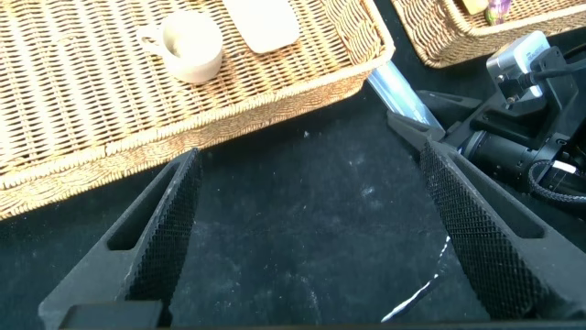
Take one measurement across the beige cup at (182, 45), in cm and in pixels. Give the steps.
Physical span ≈ 5.9 cm
Edges: (165, 64), (210, 17)
Span in the image = √((210 - 165)² + (64 - 17)²) = 65 px
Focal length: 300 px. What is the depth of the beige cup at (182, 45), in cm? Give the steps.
Distance = focal length · physical span / span in the image = 300 · 5.9 / 65 = 27.2 cm
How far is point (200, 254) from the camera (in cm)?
26.0
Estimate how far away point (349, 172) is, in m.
0.315
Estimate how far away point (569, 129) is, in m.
0.238
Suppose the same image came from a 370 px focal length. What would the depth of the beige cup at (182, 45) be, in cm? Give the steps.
Distance = focal length · physical span / span in the image = 370 · 5.9 / 65 = 33.6 cm
